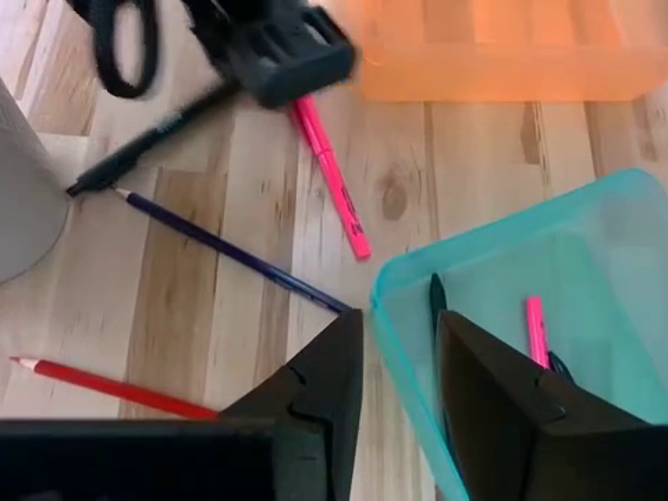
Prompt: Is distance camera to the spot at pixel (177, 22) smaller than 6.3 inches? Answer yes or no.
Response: no

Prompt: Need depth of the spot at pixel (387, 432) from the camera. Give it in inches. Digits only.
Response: 10.3

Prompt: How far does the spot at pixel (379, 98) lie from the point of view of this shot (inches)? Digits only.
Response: 12.7

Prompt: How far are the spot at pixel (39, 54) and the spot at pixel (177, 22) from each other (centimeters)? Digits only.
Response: 9.1

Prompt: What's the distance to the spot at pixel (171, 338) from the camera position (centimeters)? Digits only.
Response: 26.5

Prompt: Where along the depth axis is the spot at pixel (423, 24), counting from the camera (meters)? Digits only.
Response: 0.352

